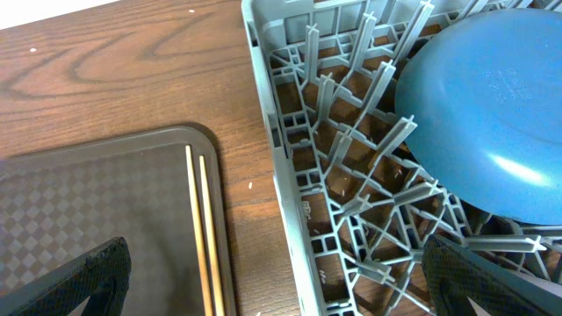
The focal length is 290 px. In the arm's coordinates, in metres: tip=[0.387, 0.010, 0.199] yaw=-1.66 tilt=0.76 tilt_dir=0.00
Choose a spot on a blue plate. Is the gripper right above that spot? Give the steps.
Blue plate: pixel (479, 88)
Spot straight below the gripper: (291, 257)
Gap right in the image ≈ 0.146 m
Gap up in the image ≈ 0.126 m
Image right, in the arm's axes = (cos(yaw), sin(yaw)) = (cos(-1.66), sin(-1.66)) = (-0.089, -0.996)
Image up, in the arm's axes = (-sin(yaw), cos(yaw)) = (0.996, -0.089)
Move = gap right × image right + gap up × image up = 0.146 × (-0.089, -0.996) + 0.126 × (0.996, -0.089) = (0.113, -0.157) m
Target = tip + move = (0.387, 0.010) + (0.113, -0.157) = (0.500, -0.147) m
Distance to move = √(0.113² + (-0.157)²) = 0.193 m
Lined up (within 0.02 m)? 0.193 ≥ 0.02, so no
